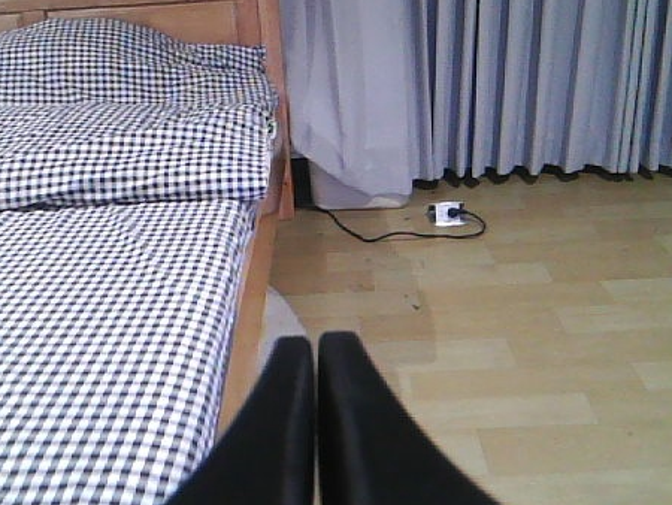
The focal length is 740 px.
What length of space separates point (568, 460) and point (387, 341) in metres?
0.508

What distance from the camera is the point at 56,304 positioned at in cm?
106.6

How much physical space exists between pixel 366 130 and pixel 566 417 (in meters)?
1.160

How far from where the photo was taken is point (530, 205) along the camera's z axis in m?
2.487

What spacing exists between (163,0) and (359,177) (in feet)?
2.672

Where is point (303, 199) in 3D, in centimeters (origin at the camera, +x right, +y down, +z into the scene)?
(-10.9, -18.2, 253.3)

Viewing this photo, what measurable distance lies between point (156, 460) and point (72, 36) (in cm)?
159.5

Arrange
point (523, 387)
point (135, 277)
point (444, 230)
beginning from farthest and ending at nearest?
point (444, 230), point (523, 387), point (135, 277)

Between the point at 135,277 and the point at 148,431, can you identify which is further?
the point at 135,277

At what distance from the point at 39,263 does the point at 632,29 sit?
2.018 meters

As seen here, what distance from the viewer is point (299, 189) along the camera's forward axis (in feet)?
8.292

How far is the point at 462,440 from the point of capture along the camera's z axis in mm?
1504

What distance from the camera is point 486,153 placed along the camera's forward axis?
2610mm

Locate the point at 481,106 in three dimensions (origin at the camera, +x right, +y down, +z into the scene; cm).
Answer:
(49.4, -49.4, 250.8)

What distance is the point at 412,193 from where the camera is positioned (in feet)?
8.592

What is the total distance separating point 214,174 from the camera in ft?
4.590

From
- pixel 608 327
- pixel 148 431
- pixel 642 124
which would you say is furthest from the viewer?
pixel 642 124

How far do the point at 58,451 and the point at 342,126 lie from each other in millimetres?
1699

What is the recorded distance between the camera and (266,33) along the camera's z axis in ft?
7.175

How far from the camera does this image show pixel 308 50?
7.620 ft

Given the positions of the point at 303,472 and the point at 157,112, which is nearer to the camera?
the point at 303,472

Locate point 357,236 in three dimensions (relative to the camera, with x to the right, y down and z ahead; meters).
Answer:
(0.069, -0.049, 2.324)
